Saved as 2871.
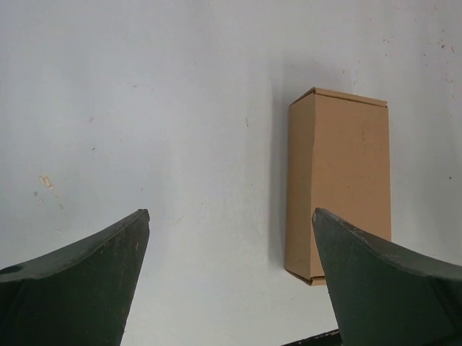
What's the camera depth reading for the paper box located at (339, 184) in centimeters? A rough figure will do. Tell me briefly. I'd estimate 27 centimeters.
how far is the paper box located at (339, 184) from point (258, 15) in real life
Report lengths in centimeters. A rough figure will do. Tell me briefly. My estimate is 21 centimeters.
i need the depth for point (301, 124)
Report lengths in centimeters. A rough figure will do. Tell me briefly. Around 29 centimeters.
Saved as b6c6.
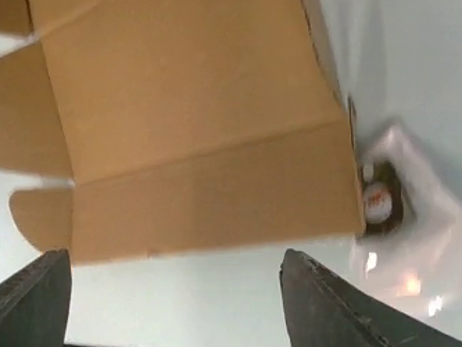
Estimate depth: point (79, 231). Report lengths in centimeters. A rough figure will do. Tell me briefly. Around 32 centimeters.
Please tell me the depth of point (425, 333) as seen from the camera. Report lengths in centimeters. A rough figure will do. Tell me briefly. 9 centimeters from the camera.
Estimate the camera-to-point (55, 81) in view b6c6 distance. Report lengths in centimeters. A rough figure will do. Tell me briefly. Close to 32 centimeters.
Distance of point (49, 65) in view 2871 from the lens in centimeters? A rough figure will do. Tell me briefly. Roughly 25 centimeters.
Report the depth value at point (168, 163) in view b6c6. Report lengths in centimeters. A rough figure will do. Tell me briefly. Depth: 29 centimeters.
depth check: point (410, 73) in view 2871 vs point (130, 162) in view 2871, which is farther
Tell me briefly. It would be point (410, 73) in view 2871.
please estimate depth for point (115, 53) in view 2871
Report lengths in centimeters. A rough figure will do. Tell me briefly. About 27 centimeters from the camera.
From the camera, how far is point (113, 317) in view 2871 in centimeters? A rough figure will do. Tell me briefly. 11 centimeters.
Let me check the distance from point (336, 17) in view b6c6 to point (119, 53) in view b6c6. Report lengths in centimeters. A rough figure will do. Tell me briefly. 12 centimeters
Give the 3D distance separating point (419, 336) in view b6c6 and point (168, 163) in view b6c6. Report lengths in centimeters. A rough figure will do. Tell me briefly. Estimated: 21 centimeters.
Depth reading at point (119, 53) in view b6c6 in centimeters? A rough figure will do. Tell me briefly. I'd estimate 29 centimeters.
